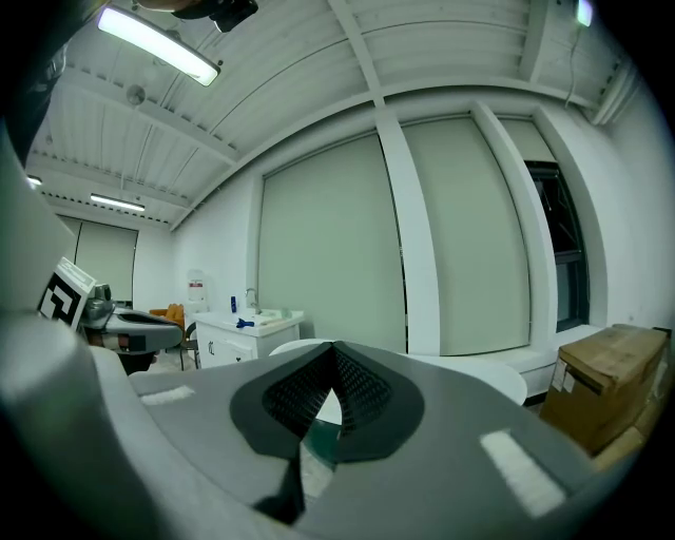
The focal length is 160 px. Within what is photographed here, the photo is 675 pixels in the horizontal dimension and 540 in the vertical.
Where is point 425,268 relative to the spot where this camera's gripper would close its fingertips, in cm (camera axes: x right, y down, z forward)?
(57.1, -4.2, 83.5)

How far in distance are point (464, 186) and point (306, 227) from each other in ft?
4.596

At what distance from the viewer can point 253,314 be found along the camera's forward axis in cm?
130.7

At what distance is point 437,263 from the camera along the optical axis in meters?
1.010

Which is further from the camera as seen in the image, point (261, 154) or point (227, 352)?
point (261, 154)

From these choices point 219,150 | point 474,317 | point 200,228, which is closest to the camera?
point 474,317

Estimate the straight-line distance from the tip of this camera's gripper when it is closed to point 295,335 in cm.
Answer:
123.1

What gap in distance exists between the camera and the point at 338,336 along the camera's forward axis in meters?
1.273

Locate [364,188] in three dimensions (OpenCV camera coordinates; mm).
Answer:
(238, -685, 1298)

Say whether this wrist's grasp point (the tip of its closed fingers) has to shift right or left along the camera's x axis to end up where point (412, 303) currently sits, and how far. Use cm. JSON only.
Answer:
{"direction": "right", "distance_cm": 49.4}

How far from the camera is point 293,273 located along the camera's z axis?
1511 millimetres

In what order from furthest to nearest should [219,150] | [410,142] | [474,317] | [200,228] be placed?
[200,228] → [219,150] → [410,142] → [474,317]

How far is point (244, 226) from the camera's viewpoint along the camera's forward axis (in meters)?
1.694

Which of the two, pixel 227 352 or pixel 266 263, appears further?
pixel 266 263

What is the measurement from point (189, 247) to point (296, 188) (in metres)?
2.693

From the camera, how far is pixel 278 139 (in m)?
1.465

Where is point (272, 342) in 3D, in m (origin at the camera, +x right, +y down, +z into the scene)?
(-0.423, 0.497, 0.950)

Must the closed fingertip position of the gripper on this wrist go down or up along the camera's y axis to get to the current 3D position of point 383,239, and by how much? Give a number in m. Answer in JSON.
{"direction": "up", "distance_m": 0.261}

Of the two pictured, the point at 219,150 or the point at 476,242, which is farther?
the point at 219,150

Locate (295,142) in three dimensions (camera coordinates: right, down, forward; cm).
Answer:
(-45.9, -138.3, 149.0)

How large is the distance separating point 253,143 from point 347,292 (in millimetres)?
2136

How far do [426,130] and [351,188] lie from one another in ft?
2.979

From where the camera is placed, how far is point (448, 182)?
3.266 feet

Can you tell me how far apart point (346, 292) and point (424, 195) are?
981 mm

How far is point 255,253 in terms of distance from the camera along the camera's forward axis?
172.4 cm

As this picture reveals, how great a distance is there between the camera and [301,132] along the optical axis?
1470 millimetres

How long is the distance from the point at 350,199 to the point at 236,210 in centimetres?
149.6
